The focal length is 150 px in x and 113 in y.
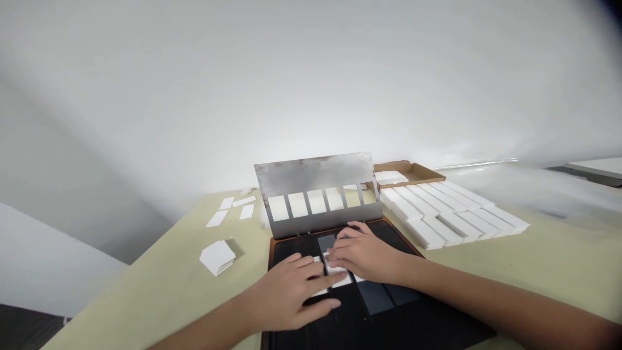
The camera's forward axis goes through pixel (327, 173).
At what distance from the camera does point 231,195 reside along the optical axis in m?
0.596

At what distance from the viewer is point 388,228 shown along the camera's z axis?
38.9 cm

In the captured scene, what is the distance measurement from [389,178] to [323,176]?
341 mm

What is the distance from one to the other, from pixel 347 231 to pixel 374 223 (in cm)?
12.3

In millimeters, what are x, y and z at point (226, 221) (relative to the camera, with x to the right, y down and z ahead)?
(-304, 191, 463)

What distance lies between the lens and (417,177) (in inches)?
25.22

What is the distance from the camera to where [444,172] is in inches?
27.86

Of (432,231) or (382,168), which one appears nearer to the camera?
(432,231)

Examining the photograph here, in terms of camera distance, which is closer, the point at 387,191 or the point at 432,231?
the point at 432,231

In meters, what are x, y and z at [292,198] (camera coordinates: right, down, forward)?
(-0.084, 0.076, 0.368)

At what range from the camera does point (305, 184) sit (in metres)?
0.371

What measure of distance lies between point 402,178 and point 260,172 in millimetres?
524

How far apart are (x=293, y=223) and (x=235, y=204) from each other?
30.9 cm

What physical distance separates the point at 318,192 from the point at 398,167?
432 millimetres

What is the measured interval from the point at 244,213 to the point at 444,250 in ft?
1.784

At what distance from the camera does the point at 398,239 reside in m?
0.356

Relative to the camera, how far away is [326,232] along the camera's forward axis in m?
0.387

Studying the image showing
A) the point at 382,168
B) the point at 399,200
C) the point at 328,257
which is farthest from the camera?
the point at 382,168

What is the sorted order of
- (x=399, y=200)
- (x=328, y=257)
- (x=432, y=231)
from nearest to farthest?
(x=328, y=257) < (x=432, y=231) < (x=399, y=200)

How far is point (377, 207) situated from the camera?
0.410 m

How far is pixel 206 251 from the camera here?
36.0 cm

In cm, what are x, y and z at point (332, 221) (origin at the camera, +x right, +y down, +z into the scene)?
(1.2, 16.0, 38.9)

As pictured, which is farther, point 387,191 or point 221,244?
point 387,191
